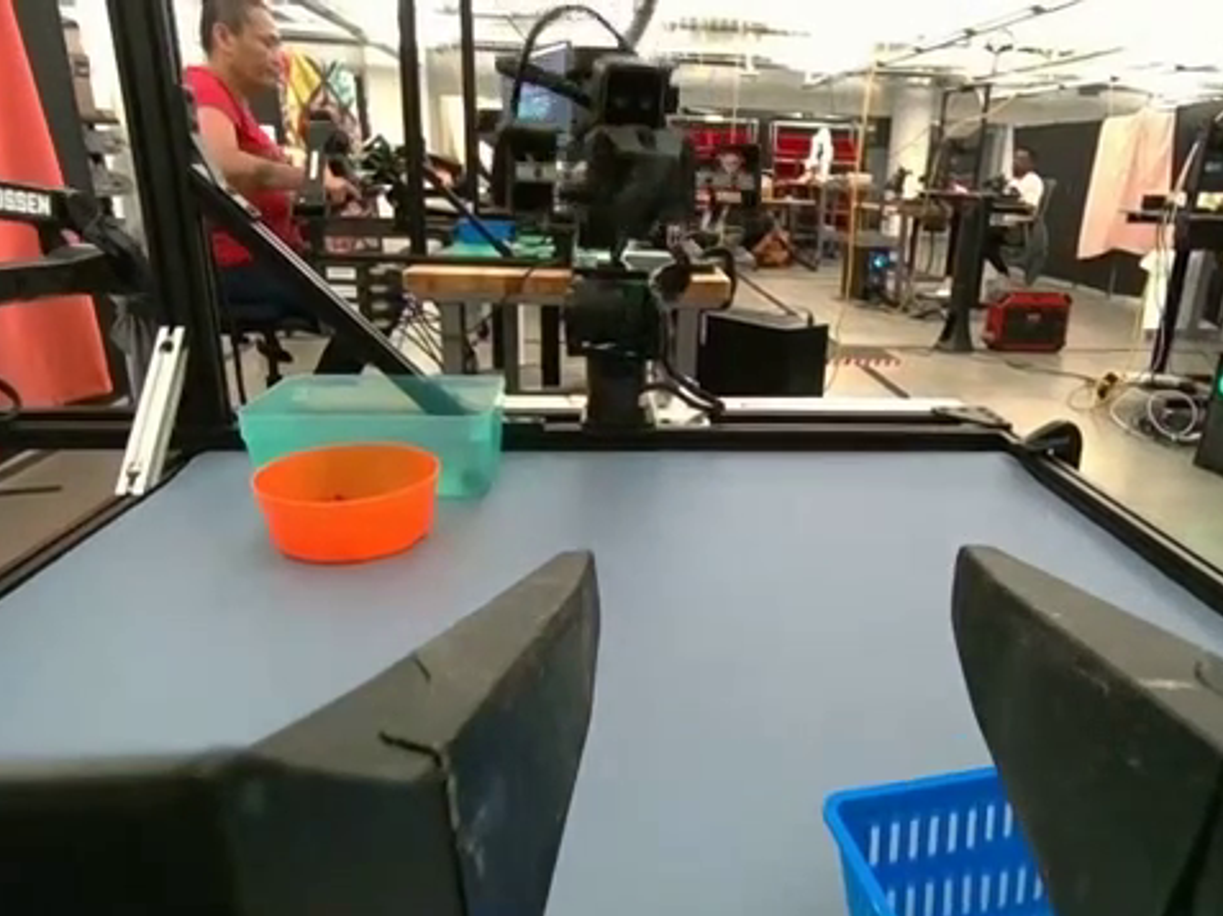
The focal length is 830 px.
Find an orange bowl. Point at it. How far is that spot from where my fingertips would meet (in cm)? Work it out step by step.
Where the fingertips would meet: at (771, 600), depth ≈ 10.9 cm
Orange bowl: at (337, 514), depth ≈ 50.7 cm
Forward = object depth - fingertip depth = 50.7 - 10.9 = 39.8 cm
Right of the fingertips ≈ -22.7 cm
Down from the fingertips ≈ 1.6 cm
Total distance = √(forward² + right² + down²) = √(39.8² + (-22.7)² + 1.6²) = 45.8 cm
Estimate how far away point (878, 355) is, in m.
3.767
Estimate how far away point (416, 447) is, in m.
0.622
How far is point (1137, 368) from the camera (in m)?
3.898
